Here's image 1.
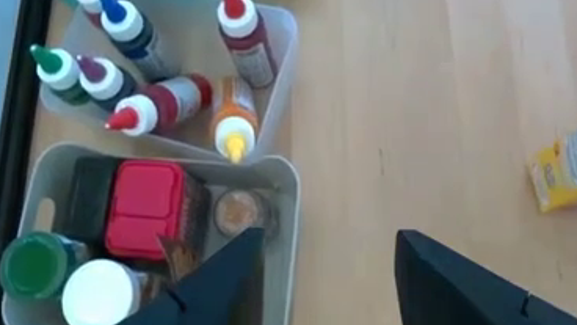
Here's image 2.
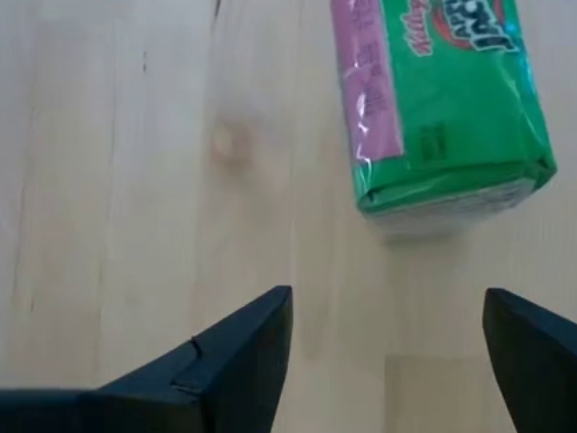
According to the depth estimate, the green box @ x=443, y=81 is 8.4 cm from the camera.
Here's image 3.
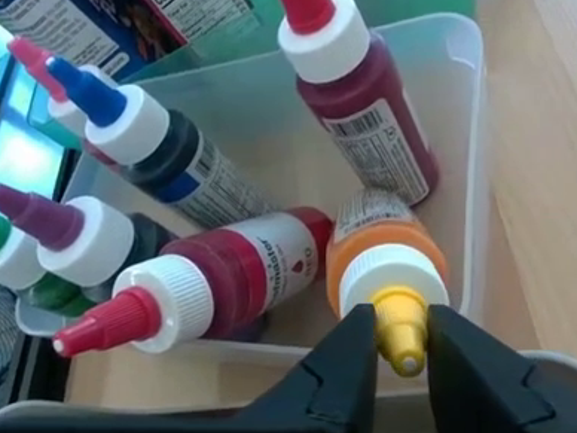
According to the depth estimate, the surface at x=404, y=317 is 10.0 cm from the camera.
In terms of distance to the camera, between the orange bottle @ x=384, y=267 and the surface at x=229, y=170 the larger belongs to the surface at x=229, y=170.
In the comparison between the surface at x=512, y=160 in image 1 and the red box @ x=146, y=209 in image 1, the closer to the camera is the red box @ x=146, y=209 in image 1.
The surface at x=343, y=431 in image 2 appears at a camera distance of 19.7 cm.
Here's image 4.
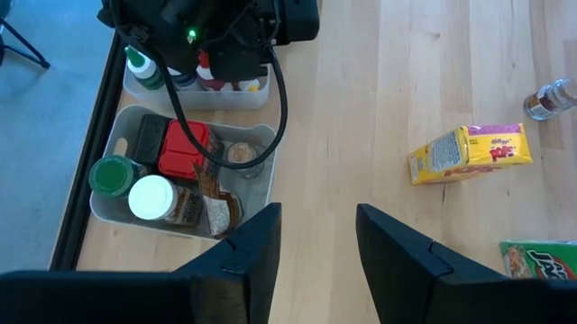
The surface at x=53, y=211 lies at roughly 122.5 cm from the camera.
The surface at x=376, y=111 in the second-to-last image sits 16.2 cm from the camera.
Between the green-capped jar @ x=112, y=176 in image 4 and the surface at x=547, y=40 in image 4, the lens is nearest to the green-capped jar @ x=112, y=176 in image 4.
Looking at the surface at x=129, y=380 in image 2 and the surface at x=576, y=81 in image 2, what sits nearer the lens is the surface at x=129, y=380 in image 2.
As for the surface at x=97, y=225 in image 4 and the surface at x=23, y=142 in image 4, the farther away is the surface at x=23, y=142 in image 4.
